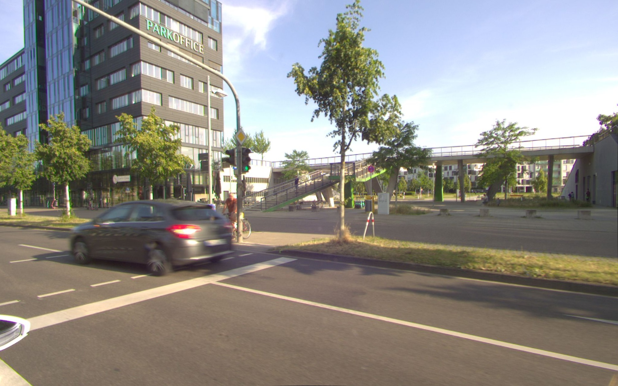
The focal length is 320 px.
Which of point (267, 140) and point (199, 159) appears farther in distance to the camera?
point (267, 140)

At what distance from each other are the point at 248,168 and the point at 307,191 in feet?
69.9

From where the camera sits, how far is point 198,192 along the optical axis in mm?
50641

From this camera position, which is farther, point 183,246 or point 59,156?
point 59,156

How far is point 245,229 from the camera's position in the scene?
274 inches

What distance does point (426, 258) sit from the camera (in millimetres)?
7147

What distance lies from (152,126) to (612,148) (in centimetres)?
3674

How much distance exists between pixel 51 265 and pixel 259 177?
4889 centimetres

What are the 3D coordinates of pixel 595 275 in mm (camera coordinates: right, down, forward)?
(5144, 1317, 5676)

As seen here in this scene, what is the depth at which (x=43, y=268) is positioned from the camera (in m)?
6.77

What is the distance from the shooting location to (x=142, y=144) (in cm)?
1371

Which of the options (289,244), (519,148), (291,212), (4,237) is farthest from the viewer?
(519,148)

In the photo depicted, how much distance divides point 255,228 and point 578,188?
160 ft

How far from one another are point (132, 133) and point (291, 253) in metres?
10.7

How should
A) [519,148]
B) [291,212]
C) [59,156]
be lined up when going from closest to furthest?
1. [59,156]
2. [291,212]
3. [519,148]

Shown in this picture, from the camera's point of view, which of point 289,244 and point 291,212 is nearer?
point 289,244

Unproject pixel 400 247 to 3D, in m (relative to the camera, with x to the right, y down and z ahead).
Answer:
(2.67, 1.36, 9.29)

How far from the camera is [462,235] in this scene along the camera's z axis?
13.0m

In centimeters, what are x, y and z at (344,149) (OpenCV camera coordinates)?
(104, -139, 926)

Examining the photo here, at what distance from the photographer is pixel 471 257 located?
23.4 ft

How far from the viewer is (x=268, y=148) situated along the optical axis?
2627 inches

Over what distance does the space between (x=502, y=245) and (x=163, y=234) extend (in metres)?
10.6

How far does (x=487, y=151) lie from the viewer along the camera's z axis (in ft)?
117
